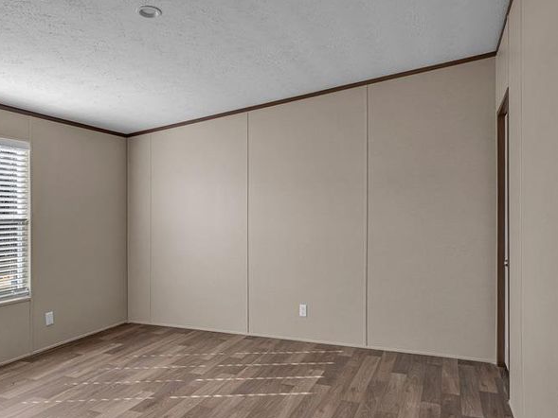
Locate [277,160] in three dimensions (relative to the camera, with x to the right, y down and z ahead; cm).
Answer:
(-1, -52, 428)

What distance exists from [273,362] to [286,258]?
1053 millimetres

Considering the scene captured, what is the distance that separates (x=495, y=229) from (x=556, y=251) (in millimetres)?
2022

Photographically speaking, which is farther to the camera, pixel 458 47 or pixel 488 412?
pixel 458 47

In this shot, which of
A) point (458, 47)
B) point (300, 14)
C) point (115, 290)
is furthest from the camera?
point (115, 290)

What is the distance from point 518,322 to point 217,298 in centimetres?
320

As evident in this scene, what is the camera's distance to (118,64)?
3.11 meters

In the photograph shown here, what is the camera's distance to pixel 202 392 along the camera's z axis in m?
3.09

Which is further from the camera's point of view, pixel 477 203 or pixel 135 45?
pixel 477 203

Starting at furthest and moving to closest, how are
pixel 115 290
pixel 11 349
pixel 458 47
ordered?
1. pixel 115 290
2. pixel 11 349
3. pixel 458 47

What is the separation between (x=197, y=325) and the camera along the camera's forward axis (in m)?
4.79

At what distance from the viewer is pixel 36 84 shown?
11.3 ft

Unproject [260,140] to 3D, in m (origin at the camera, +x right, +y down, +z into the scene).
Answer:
(-0.19, -0.74, 4.38)

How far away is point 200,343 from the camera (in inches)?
168

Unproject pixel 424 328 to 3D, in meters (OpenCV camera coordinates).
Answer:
(1.35, 1.10, 3.61)

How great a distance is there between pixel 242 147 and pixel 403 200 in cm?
186

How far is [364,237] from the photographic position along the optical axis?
385cm

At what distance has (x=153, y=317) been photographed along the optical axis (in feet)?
16.7

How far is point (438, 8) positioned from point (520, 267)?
66.5 inches

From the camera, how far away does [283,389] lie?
3.07 meters

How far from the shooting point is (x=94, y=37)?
2.66 meters

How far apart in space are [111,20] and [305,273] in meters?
2.76
